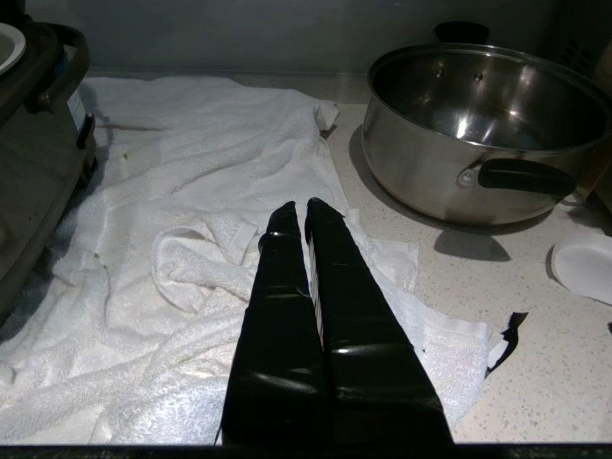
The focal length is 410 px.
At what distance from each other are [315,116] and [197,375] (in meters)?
0.40

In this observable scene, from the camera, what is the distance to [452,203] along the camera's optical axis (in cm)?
42.7

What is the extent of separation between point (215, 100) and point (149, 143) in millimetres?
122

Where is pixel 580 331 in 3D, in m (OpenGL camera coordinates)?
(0.244, -0.091, -0.380)

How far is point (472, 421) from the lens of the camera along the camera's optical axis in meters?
0.31

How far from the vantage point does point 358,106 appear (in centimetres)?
62.0

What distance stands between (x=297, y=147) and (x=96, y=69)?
0.38m

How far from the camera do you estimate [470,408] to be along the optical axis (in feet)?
1.04

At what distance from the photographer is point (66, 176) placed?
1.258 feet

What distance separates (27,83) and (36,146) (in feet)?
0.17

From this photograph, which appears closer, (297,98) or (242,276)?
(242,276)

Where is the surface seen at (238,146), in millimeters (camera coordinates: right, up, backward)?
(-87, 104, -508)

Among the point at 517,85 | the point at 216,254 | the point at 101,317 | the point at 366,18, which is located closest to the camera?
the point at 101,317

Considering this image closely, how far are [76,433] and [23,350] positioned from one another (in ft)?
0.29

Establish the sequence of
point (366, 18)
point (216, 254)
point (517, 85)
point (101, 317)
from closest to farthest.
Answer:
point (101, 317) → point (216, 254) → point (517, 85) → point (366, 18)

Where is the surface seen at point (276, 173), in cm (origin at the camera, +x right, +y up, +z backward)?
(-3.7, 6.8, -49.6)

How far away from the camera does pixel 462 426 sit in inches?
12.13

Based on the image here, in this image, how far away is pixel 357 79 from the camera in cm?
64.5

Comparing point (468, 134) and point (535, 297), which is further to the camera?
point (468, 134)

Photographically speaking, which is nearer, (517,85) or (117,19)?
(517,85)

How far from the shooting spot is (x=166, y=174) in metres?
0.46

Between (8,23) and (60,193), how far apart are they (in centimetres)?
19.8

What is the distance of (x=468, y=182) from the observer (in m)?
0.40
